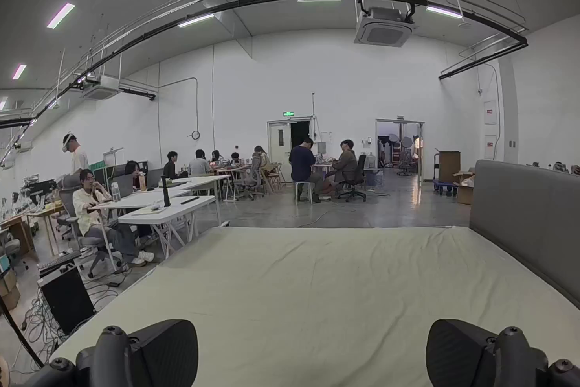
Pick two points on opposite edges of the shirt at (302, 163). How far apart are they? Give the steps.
Physical size ≈ 68.6 cm
Endpoints: (300, 145), (304, 180)
Size in pixels = √((304 − 300)² + (180 − 145)²) = 35 px
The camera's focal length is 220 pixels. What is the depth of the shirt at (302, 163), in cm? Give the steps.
Depth = focal length × physical size ÷ size in pixels = 220 × 68.6 ÷ 35 = 431.2 cm
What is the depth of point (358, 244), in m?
1.27
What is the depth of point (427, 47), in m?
5.53
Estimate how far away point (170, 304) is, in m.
0.73
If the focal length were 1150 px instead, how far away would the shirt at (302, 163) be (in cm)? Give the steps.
Depth = focal length × physical size ÷ size in pixels = 1150 × 68.6 ÷ 35 = 2254.0 cm
